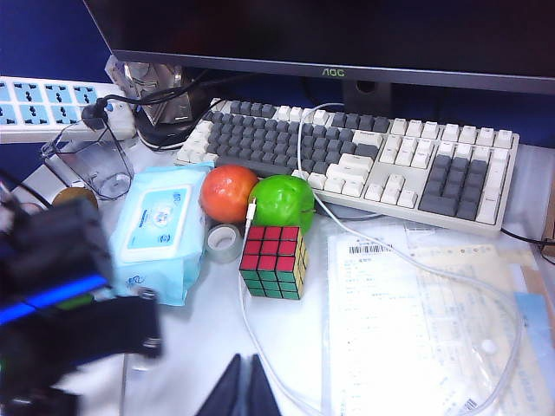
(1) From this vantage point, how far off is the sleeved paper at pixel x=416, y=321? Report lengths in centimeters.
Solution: 38.2 cm
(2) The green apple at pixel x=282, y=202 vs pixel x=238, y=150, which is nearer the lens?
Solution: the green apple at pixel x=282, y=202
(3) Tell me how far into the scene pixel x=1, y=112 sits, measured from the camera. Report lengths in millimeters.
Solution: 556 mm
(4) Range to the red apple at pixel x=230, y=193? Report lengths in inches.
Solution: 18.7 in
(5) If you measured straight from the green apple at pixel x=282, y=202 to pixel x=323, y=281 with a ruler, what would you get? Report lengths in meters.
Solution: 0.100 m
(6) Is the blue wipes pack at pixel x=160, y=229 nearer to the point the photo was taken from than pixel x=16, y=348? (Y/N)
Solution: N
